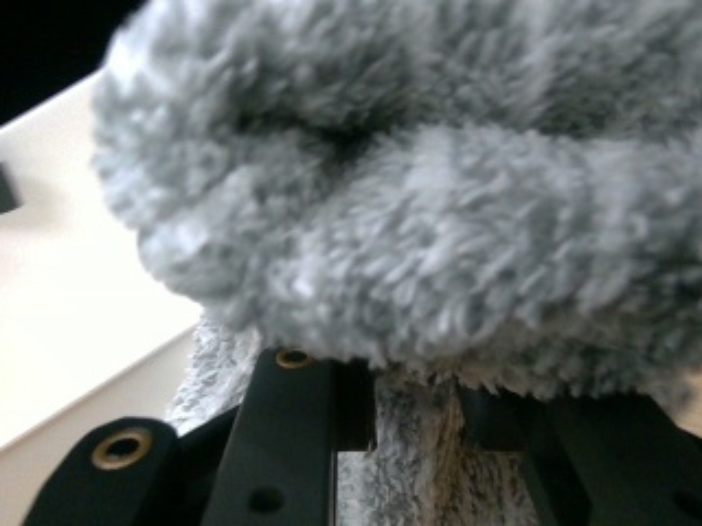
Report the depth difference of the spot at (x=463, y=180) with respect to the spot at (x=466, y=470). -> Roughly -4.2 centimetres
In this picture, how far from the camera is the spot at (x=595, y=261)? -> Roughly 4.7 centimetres
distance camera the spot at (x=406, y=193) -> Roughly 5.3 centimetres
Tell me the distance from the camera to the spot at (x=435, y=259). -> Roughly 5.0 centimetres
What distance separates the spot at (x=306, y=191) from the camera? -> Roughly 5.6 centimetres
